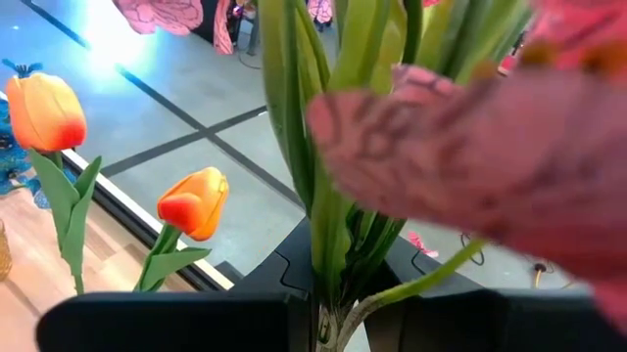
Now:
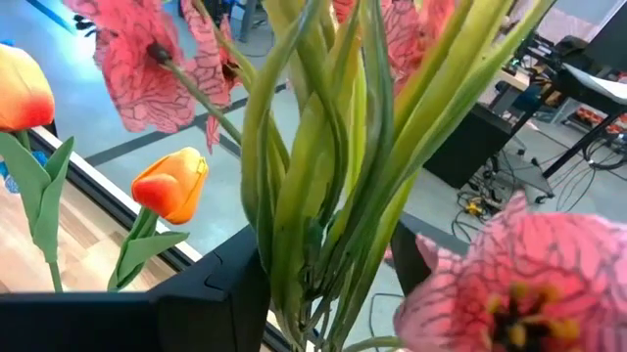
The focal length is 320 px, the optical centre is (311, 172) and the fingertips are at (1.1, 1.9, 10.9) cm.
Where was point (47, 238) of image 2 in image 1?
[73, 251]
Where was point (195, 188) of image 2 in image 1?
[217, 206]
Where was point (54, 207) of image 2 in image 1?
[81, 223]
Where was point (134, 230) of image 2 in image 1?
[157, 246]
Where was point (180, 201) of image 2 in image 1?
[204, 219]
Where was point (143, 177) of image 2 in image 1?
[168, 196]
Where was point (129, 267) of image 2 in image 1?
[152, 281]
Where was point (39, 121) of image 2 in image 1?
[72, 143]
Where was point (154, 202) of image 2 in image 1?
[179, 220]
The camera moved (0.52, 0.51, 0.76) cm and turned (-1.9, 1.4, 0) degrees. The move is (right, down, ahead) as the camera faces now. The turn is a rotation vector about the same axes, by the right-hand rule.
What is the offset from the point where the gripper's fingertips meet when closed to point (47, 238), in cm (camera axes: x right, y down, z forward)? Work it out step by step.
In image 1: (73, 251)
Lens distortion: small
With the camera's turn undone = (73, 251) rotated by (1.9, -1.4, 0) degrees = (63, 241)
Shift in x = 63 − 47 = 16 px
Pixels from centre = 63 − 311 = -248 px
Depth = (focal length × move right − pixels from centre × move ahead) / shift = (320 × 0.52 − (-248) × 0.76) / 16 = (166.4 − (-188.48)) / 16 = 354.88 / 16 = 22.2 cm
Right of the camera ≈ -18.6 cm
Down from the camera ≈ 4.6 cm
From the fingertips = (right, down, depth) − fingertips = (-18.6, 4.6, 22.2) − (1.1, 1.9, 10.9) = (-19.7, 2.7, 11.3) cm
Between the fingers? no
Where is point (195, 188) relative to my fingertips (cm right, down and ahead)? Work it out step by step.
In image 1: (217, 206)
Lens distortion: small
With the camera's turn undone = (217, 206) rotated by (1.9, -1.4, 0) degrees = (209, 196)
Shift in x = 209 − 195 = 14 px
Pixels from centre = 209 − 311 = -102 px
Depth = (focal length × move right − pixels from centre × move ahead) / shift = (320 × 0.52 − (-102) × 0.76) / 14 = (166.4 − (-77.52)) / 14 = 243.92 / 14 = 17.4 cm
Right of the camera = (x − centre x) × depth / focal length = (195 − 311) × 17.4 / 320 = -6.3 cm
Down from the camera = (y − centre y) × depth / focal length = (188 − 172) × 17.4 / 320 = 0.9 cm
From the fingertips = (right, down, depth) − fingertips = (-6.3, 0.9, 17.4) − (1.1, 1.9, 10.9) = (-7.4, -1.0, 6.5) cm
Between the fingers? no
